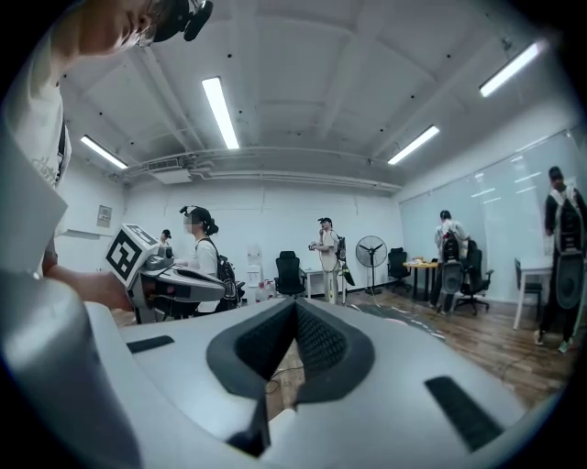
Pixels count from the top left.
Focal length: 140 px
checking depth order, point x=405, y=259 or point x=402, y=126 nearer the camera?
Point x=402, y=126.

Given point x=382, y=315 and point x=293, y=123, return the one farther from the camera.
Point x=293, y=123.

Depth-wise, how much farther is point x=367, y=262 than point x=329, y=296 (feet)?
Roughly 3.5 feet.

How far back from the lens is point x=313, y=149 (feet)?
Roughly 7.7 feet.

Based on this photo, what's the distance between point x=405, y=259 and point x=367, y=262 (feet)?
Roughly 3.8 feet.

